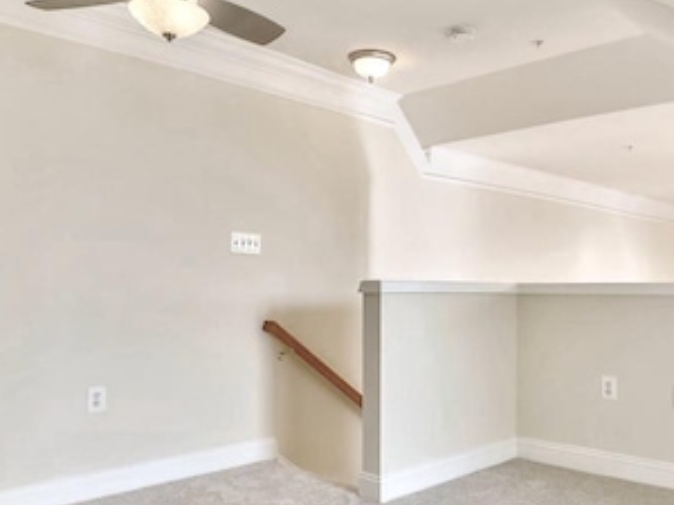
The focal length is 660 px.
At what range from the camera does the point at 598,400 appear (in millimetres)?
3422

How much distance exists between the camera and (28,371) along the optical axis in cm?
300

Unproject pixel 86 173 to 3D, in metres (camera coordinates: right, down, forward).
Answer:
(-1.16, -0.35, 3.23)

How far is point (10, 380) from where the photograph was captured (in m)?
2.96

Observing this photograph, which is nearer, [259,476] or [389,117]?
[259,476]

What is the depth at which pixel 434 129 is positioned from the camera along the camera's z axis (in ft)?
15.3

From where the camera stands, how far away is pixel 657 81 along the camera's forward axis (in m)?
3.47

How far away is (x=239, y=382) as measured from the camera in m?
3.71

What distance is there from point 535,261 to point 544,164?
91 cm

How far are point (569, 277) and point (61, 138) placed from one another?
490 cm

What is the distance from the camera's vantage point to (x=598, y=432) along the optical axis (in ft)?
11.2

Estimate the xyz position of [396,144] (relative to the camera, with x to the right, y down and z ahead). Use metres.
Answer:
(0.44, -0.75, 4.72)

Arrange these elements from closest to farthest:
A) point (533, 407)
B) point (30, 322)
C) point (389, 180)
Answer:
point (30, 322) < point (533, 407) < point (389, 180)

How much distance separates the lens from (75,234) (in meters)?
3.18

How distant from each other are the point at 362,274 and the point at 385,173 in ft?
2.43

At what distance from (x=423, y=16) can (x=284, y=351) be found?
1.99 meters

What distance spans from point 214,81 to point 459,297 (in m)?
1.76

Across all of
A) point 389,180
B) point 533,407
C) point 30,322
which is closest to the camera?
point 30,322

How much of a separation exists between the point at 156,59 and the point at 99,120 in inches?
17.8

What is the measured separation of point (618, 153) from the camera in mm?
5071

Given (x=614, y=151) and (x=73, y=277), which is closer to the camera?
(x=73, y=277)

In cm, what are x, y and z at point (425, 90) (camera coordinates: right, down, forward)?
(61, -107, 449)

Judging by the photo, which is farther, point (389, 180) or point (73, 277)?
point (389, 180)
